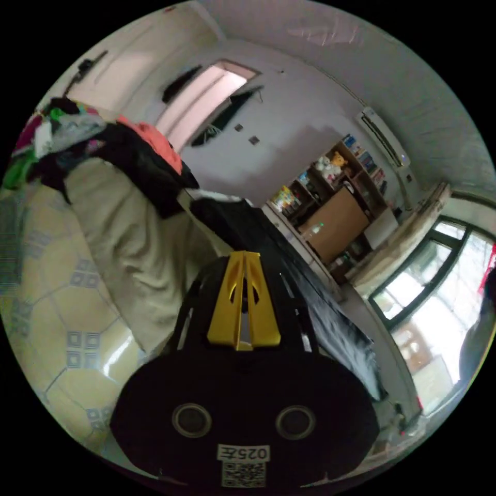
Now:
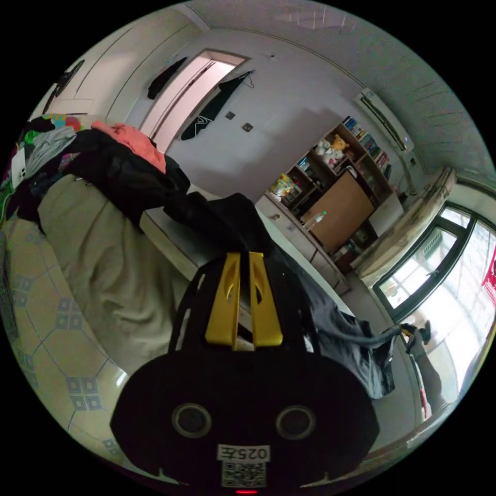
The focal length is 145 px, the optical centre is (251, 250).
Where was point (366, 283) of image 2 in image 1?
[360, 292]
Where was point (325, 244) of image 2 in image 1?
[321, 255]
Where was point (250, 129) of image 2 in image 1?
[256, 142]
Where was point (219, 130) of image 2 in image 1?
[227, 140]
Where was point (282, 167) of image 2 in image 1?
[284, 180]
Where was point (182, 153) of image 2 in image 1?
[192, 159]
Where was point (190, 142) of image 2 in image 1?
[199, 149]
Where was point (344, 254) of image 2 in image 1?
[339, 265]
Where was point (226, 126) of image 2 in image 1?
[234, 137]
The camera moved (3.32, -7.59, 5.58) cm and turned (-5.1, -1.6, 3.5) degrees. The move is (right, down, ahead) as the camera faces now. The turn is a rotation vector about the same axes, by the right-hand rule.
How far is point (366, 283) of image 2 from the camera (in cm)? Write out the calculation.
In image 1: (360, 292)
Lens distortion: too large to triangulate
Estimated depth ≈ 130.8 cm
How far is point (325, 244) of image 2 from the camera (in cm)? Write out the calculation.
In image 1: (321, 255)
Lens distortion: too large to triangulate
Estimated depth ≈ 159.4 cm
